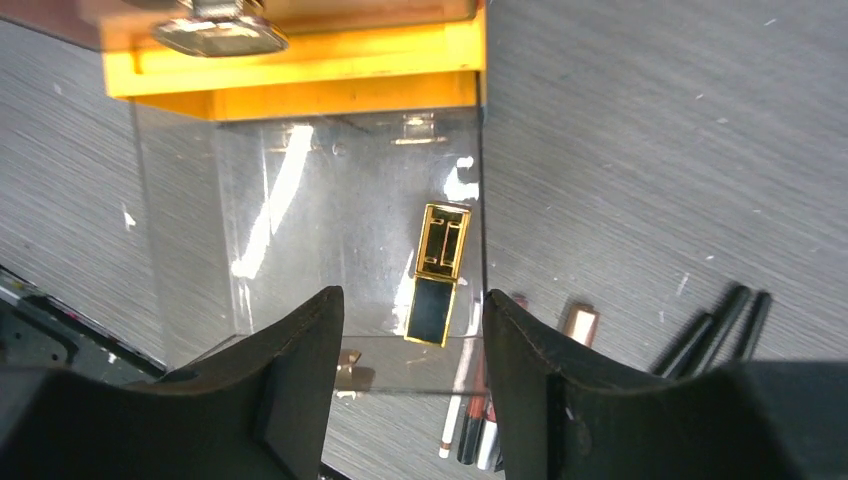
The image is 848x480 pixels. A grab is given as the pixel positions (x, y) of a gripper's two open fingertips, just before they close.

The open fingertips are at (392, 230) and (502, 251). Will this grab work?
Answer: Yes

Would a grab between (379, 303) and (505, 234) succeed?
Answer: Yes

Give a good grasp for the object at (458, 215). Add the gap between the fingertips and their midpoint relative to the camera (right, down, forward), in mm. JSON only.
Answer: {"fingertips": [[404, 260], [480, 275]], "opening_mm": 45, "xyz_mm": [13, 13, 252]}

